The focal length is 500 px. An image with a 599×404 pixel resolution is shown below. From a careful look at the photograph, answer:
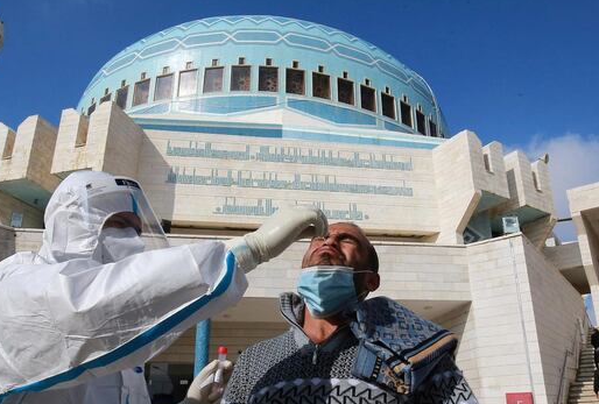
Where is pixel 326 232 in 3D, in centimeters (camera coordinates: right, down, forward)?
(10, 11, 186)

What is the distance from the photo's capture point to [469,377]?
505 inches

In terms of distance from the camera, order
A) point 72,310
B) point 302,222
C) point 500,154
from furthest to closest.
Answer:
point 500,154, point 302,222, point 72,310

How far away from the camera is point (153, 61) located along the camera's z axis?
98.0ft

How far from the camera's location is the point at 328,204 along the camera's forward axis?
17336 millimetres

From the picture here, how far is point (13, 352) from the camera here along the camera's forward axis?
132cm

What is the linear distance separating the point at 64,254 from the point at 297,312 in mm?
847

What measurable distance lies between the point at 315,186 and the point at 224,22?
18941mm

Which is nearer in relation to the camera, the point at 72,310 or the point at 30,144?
the point at 72,310

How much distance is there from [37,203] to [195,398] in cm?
1862

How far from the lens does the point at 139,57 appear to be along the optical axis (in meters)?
30.7

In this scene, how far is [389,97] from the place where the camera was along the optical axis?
100 feet

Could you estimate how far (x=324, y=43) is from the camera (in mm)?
30983

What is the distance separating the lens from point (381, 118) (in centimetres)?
2896

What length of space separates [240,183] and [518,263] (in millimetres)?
8860

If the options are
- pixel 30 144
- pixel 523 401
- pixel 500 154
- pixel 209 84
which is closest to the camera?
pixel 523 401

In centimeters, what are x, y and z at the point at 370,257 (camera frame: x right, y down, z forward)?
(24, 20, 177)

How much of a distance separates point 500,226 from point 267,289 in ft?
41.2

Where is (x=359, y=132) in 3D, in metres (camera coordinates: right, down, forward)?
(2.63, -3.09, 23.14)

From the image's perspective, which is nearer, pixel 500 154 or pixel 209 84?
pixel 500 154

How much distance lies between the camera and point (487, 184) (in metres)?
18.4

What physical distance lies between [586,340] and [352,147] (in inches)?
384

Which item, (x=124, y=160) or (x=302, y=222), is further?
(x=124, y=160)
